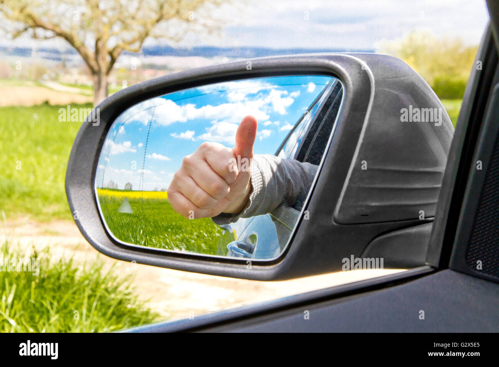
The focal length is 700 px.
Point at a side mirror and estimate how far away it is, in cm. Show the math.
Position in the image: (296, 123)
Opposite edges: (66, 179), (446, 152)
Apparent size = √((446 - 66)² + (179 - 152)²) = 381 px
True size ≈ 24.9 cm
Distance from the camera = focal length · true size / apparent size = 700 · 24.9 / 381 = 45.7 cm
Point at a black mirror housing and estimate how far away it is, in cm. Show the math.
Position in the image: (341, 182)
Opposite edges: (66, 189), (446, 159)
Apparent size = √((446 - 66)² + (189 - 159)²) = 381 px
True size ≈ 23.4 cm
Distance from the camera = focal length · true size / apparent size = 700 · 23.4 / 381 = 43.0 cm
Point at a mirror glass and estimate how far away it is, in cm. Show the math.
Position in the image: (217, 121)
Opposite edges: (99, 207), (337, 113)
Apparent size = √((337 - 99)² + (207 - 113)²) = 256 px
True size ≈ 17.2 cm
Distance from the camera = focal length · true size / apparent size = 700 · 17.2 / 256 = 47.0 cm
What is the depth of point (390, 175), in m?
0.42
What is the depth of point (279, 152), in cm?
46.4
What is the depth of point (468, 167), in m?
0.38
